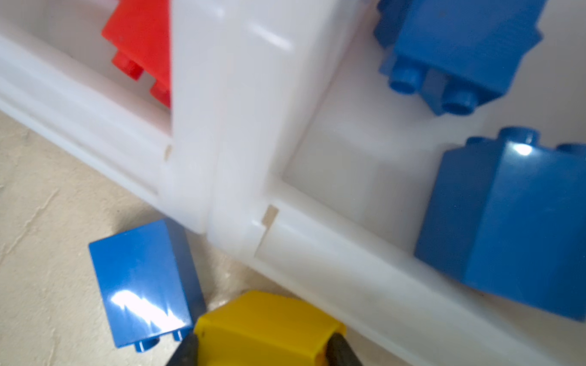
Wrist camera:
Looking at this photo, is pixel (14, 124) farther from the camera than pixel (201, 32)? yep
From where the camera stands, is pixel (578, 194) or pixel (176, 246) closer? pixel (578, 194)
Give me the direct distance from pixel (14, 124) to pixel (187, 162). around 11.6 cm
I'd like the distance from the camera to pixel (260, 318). around 9.3 cm
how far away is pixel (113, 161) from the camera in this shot around 8.1 cm
